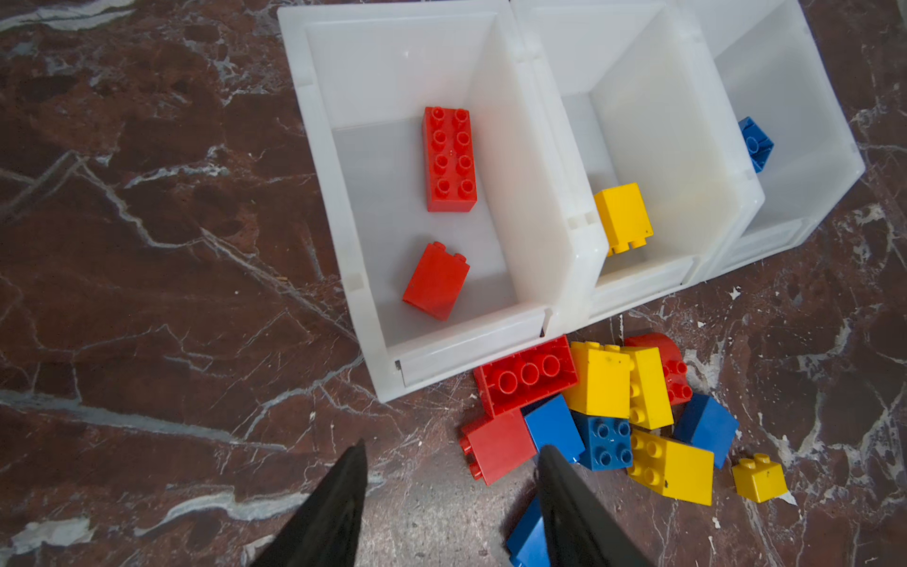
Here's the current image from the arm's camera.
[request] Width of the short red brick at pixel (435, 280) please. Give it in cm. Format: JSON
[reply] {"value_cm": 3.2}
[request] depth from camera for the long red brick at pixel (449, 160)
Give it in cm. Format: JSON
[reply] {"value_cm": 21.8}
